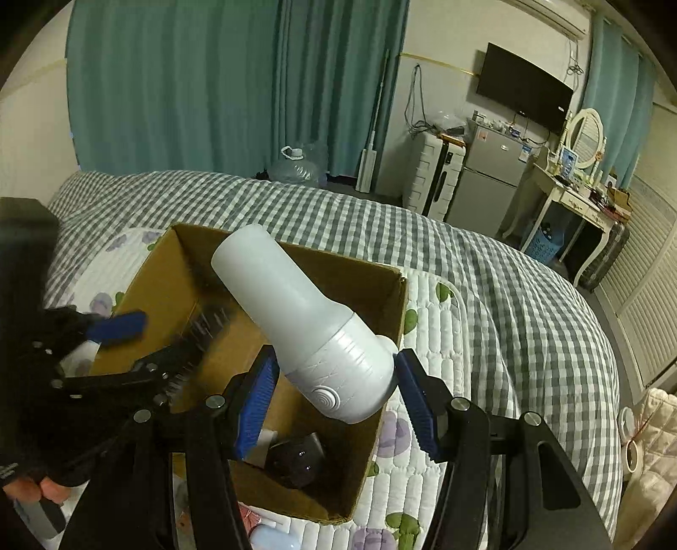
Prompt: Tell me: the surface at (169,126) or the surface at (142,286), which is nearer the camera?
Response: The surface at (142,286)

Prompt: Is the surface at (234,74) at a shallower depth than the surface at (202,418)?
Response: No

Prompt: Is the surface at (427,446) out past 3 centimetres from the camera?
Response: Yes

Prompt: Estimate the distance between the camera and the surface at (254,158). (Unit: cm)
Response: 174.0 centimetres

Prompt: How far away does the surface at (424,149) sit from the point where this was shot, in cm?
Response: 130.4 centimetres

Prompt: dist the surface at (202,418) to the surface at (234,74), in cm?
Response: 174.5 centimetres

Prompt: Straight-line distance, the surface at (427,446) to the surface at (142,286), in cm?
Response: 23.7 centimetres

